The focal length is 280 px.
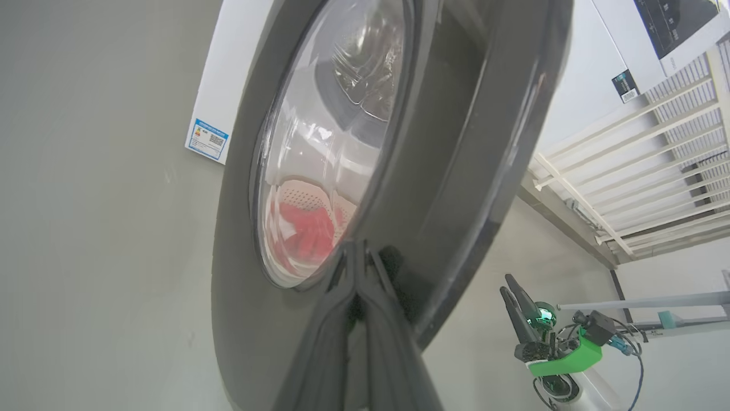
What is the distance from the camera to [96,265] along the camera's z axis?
511mm

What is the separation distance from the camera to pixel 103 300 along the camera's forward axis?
0.50 meters

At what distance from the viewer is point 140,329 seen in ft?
1.69

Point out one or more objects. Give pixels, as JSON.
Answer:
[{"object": "blue label", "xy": [207, 139]}, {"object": "white railing", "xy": [656, 172]}]

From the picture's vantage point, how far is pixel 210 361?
560 millimetres

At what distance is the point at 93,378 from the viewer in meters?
0.44

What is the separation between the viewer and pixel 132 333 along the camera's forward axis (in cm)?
50.6

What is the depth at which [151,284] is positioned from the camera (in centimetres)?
54.6

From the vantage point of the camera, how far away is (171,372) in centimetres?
51.5
